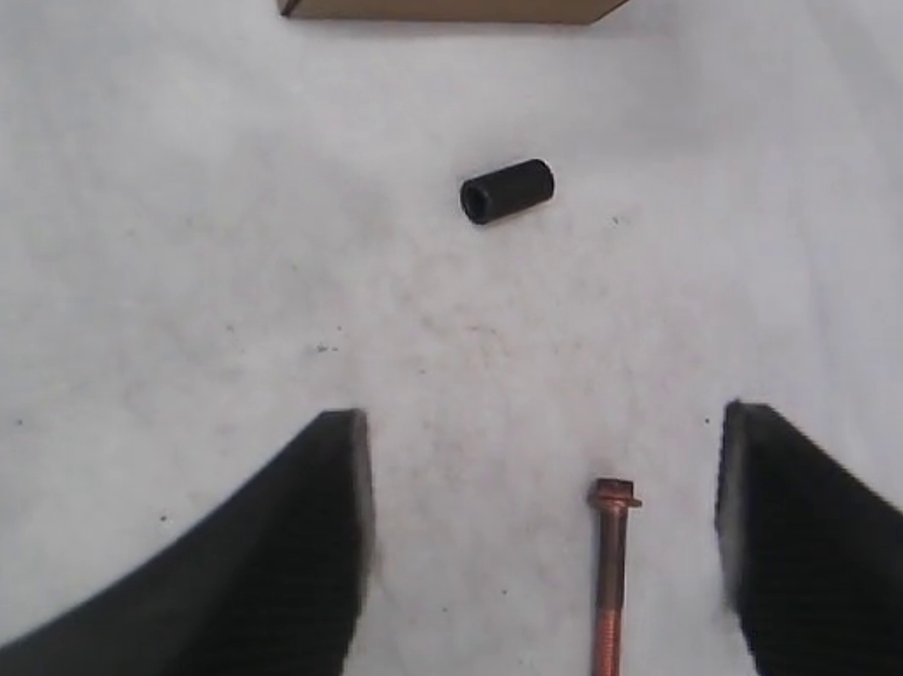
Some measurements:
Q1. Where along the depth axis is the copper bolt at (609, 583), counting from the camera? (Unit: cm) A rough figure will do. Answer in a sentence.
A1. The copper bolt at (609, 583) lies at roughly 31 cm from the camera.

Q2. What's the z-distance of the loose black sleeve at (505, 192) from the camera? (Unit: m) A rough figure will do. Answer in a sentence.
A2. The camera is separated from the loose black sleeve at (505, 192) by 0.31 m.

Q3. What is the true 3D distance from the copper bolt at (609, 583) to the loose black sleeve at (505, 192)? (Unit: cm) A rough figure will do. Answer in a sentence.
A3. The actual distance between the copper bolt at (609, 583) and the loose black sleeve at (505, 192) is close to 14 cm.

